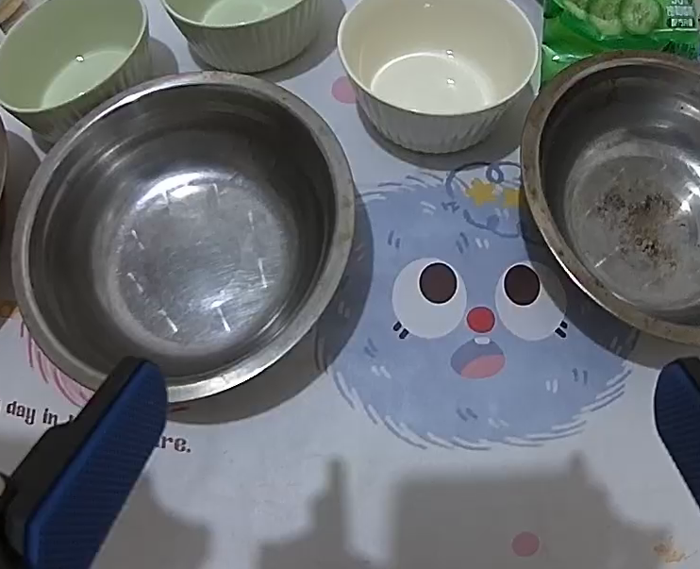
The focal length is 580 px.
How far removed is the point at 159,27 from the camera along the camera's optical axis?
40.4cm

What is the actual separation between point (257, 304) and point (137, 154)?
0.385 feet

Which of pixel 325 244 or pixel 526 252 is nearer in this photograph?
pixel 325 244

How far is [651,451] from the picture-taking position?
271 mm

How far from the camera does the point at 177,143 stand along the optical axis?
13.05 inches

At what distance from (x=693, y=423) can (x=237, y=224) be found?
28.4 cm

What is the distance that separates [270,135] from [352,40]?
0.08 m

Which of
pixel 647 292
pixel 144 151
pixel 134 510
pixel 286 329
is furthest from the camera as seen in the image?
pixel 144 151

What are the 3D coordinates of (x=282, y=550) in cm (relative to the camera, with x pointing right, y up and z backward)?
(-3.6, -13.4, -26.8)

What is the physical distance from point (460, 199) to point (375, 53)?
11.3cm

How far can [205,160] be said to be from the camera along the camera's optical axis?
339 mm

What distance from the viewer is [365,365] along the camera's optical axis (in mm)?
301

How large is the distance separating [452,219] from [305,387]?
0.13 metres

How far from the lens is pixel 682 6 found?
0.31 metres

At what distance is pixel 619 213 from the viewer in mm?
323

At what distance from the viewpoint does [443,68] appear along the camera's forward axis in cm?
36.8

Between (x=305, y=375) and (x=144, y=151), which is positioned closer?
(x=305, y=375)

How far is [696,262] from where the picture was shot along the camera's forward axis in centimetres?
30.6

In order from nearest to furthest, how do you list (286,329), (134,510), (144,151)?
(286,329)
(134,510)
(144,151)

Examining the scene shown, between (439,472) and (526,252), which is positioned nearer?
(439,472)

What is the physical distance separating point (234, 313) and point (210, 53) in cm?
17.2

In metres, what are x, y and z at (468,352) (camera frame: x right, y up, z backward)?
(0.061, -0.036, -0.300)

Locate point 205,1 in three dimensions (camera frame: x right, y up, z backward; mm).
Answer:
(-114, 208, -390)
